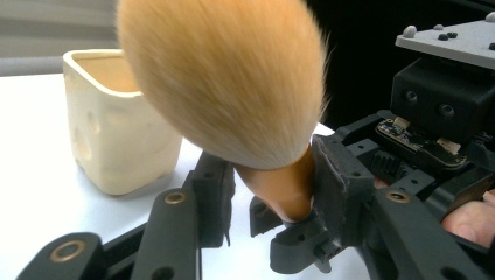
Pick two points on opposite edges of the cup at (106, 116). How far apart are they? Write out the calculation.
Physical size ≈ 13.1 cm
Endpoints: (63, 54), (152, 183)
Size in pixels = √((152 - 63)² + (183 - 54)²) = 157 px
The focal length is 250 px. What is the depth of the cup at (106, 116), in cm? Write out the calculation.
Depth = focal length × physical size / size in pixels = 250 × 13.1 / 157 = 20.9 cm
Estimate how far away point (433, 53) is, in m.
0.13
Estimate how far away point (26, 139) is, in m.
0.26
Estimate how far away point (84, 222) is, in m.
0.20
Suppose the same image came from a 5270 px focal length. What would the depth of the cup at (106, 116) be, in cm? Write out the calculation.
Depth = focal length × physical size / size in pixels = 5270 × 13.1 / 157 = 439.7 cm
